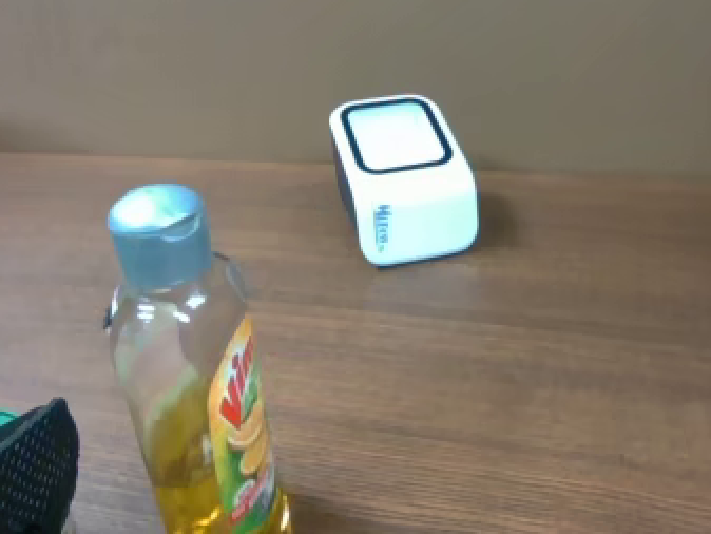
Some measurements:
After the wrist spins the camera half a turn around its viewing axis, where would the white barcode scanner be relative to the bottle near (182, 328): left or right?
left
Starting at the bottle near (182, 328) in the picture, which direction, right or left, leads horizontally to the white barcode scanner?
right
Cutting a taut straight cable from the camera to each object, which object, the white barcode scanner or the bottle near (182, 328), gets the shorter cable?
the bottle
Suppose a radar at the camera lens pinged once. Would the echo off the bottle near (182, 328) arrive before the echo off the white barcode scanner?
yes
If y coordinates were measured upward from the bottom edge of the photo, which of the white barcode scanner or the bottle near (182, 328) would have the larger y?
the white barcode scanner
